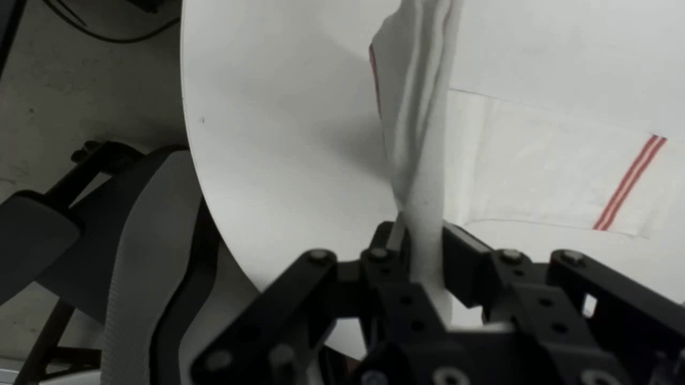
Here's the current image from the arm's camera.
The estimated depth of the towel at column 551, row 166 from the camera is 486 mm.
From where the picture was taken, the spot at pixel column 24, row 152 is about 1238 mm away.
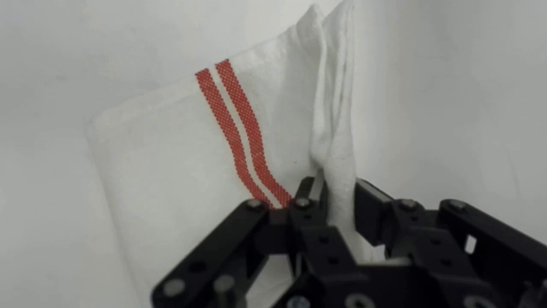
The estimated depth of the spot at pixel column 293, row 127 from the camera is 204 mm.
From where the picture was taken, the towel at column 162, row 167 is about 227 mm away.
